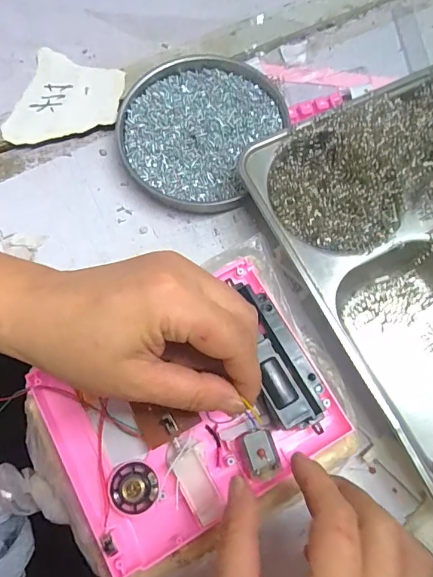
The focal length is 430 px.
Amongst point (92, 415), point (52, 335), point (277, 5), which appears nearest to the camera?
point (52, 335)

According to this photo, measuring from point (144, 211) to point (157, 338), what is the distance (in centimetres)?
18.0

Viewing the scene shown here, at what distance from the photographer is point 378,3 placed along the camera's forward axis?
40.7 centimetres

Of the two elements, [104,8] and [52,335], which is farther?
[104,8]

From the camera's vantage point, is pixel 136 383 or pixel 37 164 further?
pixel 37 164

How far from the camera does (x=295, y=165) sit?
0.32 metres

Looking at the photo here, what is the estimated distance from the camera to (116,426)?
275 millimetres

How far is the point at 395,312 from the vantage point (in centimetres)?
31.9

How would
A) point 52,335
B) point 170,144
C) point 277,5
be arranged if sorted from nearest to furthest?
point 52,335
point 170,144
point 277,5

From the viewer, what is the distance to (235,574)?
0.635 feet

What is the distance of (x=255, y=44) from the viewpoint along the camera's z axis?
389mm

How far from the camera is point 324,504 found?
195 mm

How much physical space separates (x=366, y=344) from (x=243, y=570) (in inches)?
7.00

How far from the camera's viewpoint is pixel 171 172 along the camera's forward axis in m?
0.36

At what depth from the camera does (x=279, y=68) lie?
38.4 centimetres

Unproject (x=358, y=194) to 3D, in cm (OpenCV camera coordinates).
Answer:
(10.2, -6.7, 30.9)

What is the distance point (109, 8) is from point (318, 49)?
0.647 feet

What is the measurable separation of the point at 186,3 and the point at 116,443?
39.0cm

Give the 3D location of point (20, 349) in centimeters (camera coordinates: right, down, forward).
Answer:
(-9.4, 2.9, 20.8)

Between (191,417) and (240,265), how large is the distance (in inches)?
4.14

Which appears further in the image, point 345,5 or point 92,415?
point 345,5

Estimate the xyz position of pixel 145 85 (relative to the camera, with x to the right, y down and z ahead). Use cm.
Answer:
(-6.0, -17.1, 36.4)

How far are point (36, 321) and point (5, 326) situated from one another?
1.7 cm
